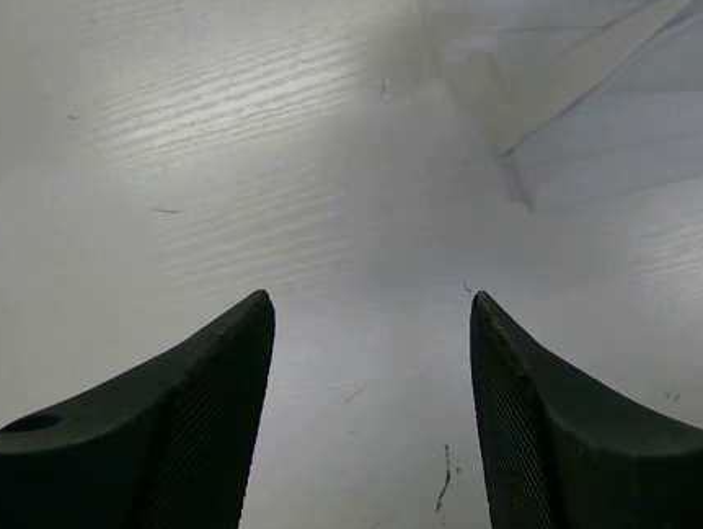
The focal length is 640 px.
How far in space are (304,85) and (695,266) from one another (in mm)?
204

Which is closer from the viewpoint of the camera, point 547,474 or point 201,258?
point 547,474

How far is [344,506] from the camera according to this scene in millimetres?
347

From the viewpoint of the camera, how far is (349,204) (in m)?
0.298

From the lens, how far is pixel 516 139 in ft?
0.936

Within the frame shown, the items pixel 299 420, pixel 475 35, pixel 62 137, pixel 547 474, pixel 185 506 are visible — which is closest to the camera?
pixel 547 474

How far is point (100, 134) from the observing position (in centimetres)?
29.4

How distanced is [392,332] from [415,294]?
22 mm

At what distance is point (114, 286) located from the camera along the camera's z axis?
316mm

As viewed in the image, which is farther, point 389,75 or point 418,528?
point 418,528

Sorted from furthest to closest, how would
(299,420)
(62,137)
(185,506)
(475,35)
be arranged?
1. (299,420)
2. (62,137)
3. (475,35)
4. (185,506)

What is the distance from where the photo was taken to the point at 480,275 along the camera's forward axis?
30.5 centimetres

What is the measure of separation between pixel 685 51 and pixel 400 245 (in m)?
0.154

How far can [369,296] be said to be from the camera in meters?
0.311

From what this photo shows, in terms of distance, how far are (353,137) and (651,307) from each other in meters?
0.167

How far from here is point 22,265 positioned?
1.032 ft

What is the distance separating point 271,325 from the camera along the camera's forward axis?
0.160 meters

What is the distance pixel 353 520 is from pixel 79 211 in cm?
21.0

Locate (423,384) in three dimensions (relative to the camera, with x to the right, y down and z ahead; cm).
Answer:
(3.6, 6.0, 32.3)

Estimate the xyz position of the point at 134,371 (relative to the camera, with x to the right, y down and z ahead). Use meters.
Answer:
(-0.033, 0.016, 0.100)

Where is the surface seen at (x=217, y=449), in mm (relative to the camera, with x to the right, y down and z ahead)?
(-21, 30, 106)

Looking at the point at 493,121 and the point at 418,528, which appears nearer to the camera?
the point at 493,121

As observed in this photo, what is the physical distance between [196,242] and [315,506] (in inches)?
6.06
